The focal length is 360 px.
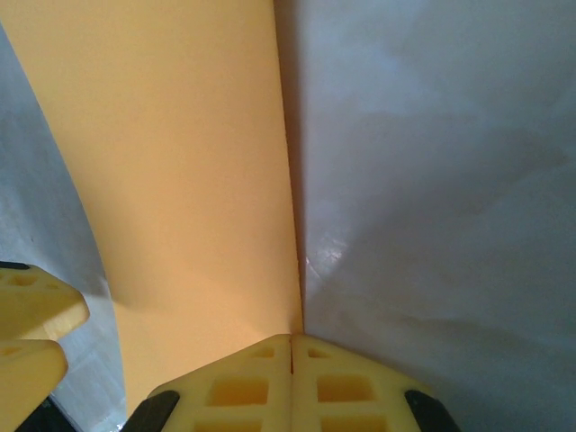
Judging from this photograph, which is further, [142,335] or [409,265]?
[142,335]

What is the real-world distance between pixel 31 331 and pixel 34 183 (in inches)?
3.00

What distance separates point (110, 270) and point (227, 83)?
112 mm

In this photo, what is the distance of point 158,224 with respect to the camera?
0.116 m

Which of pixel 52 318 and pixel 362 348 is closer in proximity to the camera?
pixel 362 348

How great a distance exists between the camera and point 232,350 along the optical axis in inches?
4.43

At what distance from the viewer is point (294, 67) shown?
2.68 inches

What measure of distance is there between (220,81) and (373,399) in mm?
73

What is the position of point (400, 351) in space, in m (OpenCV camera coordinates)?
(0.024, 0.028, 0.074)

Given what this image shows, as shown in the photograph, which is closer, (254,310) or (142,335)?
(254,310)

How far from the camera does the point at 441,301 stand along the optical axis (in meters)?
0.065

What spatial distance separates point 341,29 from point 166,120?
0.183ft

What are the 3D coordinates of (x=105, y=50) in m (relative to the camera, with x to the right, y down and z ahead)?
(-0.054, -0.050, 0.104)

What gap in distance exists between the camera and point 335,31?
0.201 ft

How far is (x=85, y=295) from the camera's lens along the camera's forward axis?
190 mm

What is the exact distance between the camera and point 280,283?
0.089 meters

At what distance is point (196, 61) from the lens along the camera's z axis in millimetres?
82
